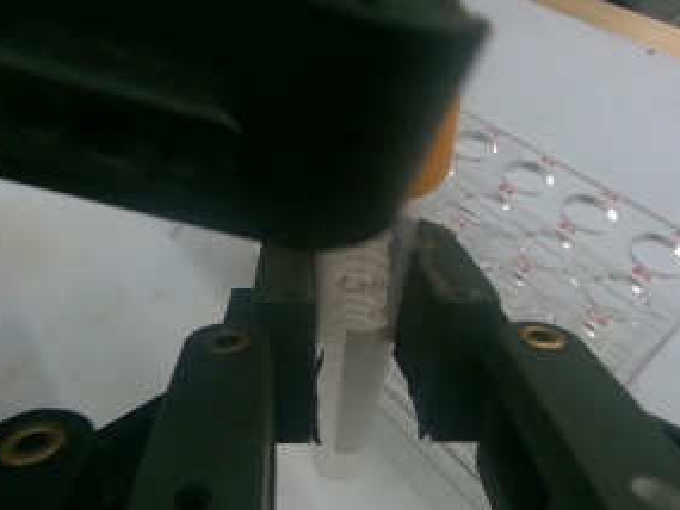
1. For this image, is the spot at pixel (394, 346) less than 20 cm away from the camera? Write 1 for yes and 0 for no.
1
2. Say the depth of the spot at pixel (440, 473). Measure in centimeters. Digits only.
18.1
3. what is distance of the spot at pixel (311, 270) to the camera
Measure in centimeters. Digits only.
8.7
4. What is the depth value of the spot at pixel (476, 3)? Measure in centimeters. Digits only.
44.5
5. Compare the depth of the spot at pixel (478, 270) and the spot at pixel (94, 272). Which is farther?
spot at pixel (94, 272)
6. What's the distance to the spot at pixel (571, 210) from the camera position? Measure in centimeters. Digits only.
17.2
